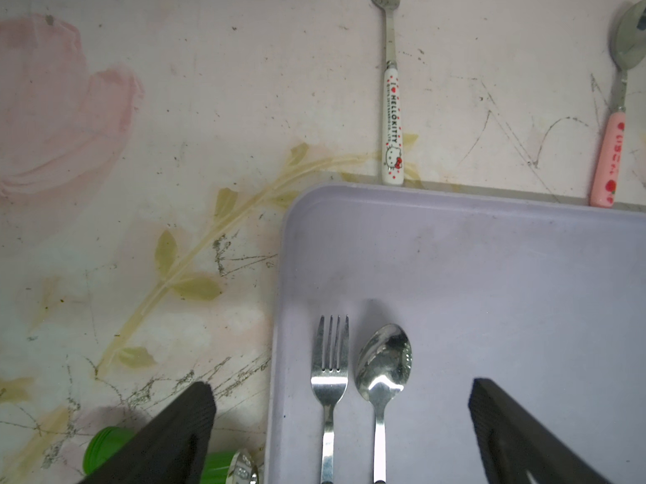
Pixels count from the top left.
(1) Tell me the distance from the viewpoint to the lavender tray at (551, 318).
Options: 20.1 cm | 52.5 cm | 32.5 cm | 84.9 cm
Solution: 20.1 cm
(2) Estimate depth: the point at (548, 349).
Options: 7.6 cm | 12.3 cm | 32.0 cm | 19.9 cm
Solution: 19.9 cm
(3) I'd like the distance from the camera to the side-by-side cow-print fork at (331, 375).
Options: 25.4 cm | 8.9 cm | 12.6 cm | 17.9 cm
Solution: 17.9 cm
(4) Tell me how far it is between the point at (277, 128) and the lavender tray at (551, 318).
Options: 5.3 cm | 24.2 cm | 11.3 cm | 2.5 cm
Solution: 24.2 cm
(5) Along the viewing direction, how far away is the point at (277, 128)?
Options: 5.0 cm | 2.5 cm | 19.4 cm | 9.8 cm
Solution: 19.4 cm
(6) how far apart the point at (207, 197) and the side-by-side cow-print fork at (331, 375)
Options: 8.5 cm | 13.4 cm
Solution: 13.4 cm
(7) Find the depth of the point at (271, 134).
Options: 19.4 cm | 5.1 cm | 37.8 cm | 9.9 cm
Solution: 19.4 cm
(8) is the point at (207, 197) further away than 30 cm from cam
Options: Yes | No
Solution: No
